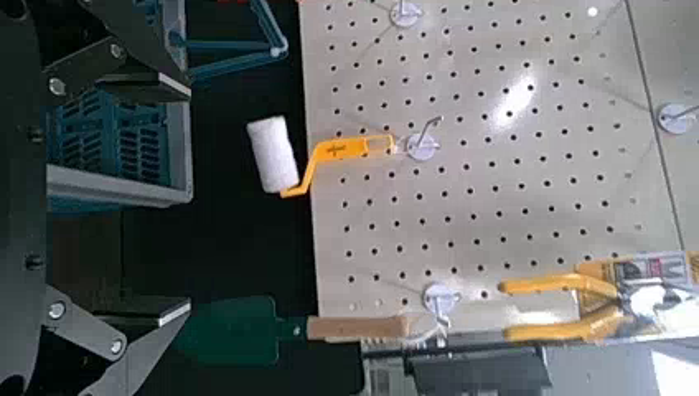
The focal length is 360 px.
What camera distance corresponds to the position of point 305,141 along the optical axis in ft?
1.48

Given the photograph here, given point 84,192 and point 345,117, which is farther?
point 345,117

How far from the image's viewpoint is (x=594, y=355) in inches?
37.99

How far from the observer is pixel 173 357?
417 mm

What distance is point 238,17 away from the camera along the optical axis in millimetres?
488

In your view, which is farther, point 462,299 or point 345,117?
point 345,117

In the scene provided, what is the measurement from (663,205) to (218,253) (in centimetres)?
50.8

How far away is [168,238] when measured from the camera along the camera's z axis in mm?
445

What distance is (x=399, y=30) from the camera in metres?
0.45

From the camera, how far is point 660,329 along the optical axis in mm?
287

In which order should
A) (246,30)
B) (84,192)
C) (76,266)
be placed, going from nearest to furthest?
(84,192)
(76,266)
(246,30)

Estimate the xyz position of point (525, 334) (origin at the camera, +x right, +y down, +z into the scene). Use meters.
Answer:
(0.141, 0.109, 0.288)

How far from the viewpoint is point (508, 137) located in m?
0.41

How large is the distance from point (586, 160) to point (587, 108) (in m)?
0.06

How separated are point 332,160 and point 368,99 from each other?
0.09m

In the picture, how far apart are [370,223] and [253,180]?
158mm

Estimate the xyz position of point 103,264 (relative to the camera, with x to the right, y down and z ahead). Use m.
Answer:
(-0.295, 0.077, 0.421)

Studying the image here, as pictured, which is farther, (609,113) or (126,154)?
(609,113)

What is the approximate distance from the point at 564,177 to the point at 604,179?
0.139 ft

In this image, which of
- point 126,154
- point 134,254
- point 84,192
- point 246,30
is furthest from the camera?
point 246,30

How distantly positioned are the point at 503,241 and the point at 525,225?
0.03 meters

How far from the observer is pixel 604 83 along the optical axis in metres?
0.41

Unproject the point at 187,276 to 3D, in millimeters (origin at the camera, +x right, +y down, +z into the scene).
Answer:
(-200, 93, 434)
